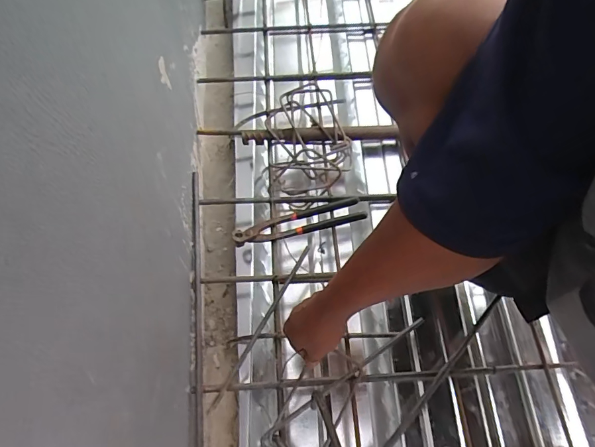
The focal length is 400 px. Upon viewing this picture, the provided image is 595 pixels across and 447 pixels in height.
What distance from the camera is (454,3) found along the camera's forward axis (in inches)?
12.05

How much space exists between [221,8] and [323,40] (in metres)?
0.28

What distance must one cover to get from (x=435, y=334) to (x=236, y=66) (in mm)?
768

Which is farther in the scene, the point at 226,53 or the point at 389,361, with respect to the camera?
the point at 226,53

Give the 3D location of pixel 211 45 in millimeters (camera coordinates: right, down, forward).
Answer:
(-214, -444, 989)

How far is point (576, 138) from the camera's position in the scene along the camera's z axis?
222mm

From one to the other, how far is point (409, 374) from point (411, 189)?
36.3 centimetres

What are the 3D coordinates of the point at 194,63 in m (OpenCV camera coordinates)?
(-0.213, -0.329, 0.818)

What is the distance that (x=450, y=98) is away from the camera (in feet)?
0.95

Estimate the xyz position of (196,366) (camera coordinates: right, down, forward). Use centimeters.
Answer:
(-14.5, 20.5, 56.9)

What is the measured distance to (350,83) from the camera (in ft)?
2.79

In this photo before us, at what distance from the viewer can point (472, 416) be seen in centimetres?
57.6

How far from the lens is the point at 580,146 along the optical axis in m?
0.22

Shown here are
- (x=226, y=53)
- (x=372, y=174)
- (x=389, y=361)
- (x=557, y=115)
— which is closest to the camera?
(x=557, y=115)

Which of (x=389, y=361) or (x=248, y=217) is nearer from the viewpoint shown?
(x=389, y=361)

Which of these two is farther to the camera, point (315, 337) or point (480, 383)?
point (480, 383)

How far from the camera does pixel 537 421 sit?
24.48 inches

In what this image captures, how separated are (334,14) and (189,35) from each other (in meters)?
0.39

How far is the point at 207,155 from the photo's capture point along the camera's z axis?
33.60 inches

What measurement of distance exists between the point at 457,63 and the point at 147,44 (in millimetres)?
586

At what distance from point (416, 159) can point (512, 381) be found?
0.51m

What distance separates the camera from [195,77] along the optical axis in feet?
2.69

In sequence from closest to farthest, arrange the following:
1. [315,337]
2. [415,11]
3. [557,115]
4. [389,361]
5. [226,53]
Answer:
1. [557,115]
2. [415,11]
3. [315,337]
4. [389,361]
5. [226,53]
